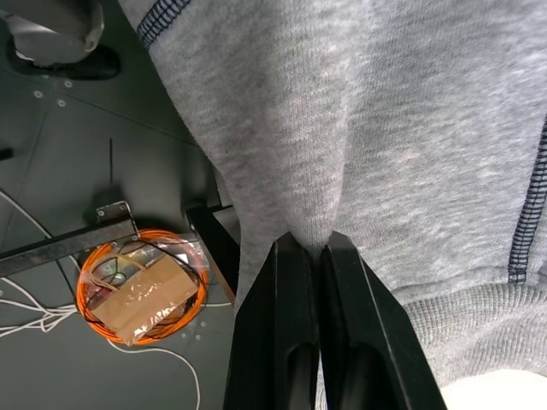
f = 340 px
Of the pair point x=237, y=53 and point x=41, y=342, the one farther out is point x=41, y=342.
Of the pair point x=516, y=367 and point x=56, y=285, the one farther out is point x=56, y=285.
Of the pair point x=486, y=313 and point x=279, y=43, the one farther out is point x=486, y=313.
